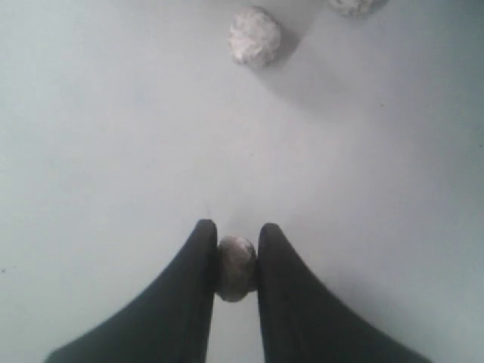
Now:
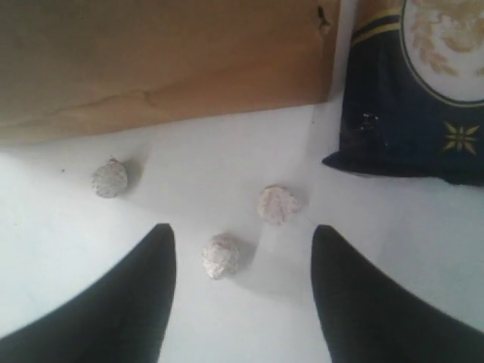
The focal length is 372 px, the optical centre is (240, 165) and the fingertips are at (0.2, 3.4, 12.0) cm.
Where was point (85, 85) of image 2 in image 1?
out of view
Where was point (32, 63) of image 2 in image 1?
out of view
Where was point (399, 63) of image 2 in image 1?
out of view
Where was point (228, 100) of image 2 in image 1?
out of view
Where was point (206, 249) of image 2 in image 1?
[242, 15]
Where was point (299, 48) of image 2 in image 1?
out of view
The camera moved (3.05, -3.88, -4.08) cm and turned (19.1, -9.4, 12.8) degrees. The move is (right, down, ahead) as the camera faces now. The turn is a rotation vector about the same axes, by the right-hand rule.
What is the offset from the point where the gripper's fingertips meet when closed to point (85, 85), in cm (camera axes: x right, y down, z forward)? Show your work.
In image 1: out of view, so can't triangulate
Depth ≈ 12.7 cm
Right of the camera = (x − centre x) × depth ÷ focal length = (85 − 240) × 12.7 ÷ 372 = -5.3 cm
Down from the camera = (y − centre y) × depth ÷ focal length = (85 − 165) × 12.7 ÷ 372 = -2.7 cm
From the fingertips = (right, down, depth) − fingertips = (-5.3, -2.7, 12.7) − (0.2, 3.4, 12.0) = (-5.5, -6.1, 0.7) cm
Between the fingers? no
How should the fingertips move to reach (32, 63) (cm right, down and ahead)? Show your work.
In image 1: out of view, so can't triangulate
Depth ≈ 10.8 cm
Right of the camera = (x − centre x) × depth ÷ focal length = (32 − 240) × 10.8 ÷ 372 = -6.0 cm
Down from the camera = (y − centre y) × depth ÷ focal length = (63 − 165) × 10.8 ÷ 372 = -3.0 cm
From the fingertips = (right, down, depth) − fingertips = (-6.0, -3.0, 10.8) − (0.2, 3.4, 12.0) = (-6.2, -6.4, -1.2) cm
Between the fingers? no
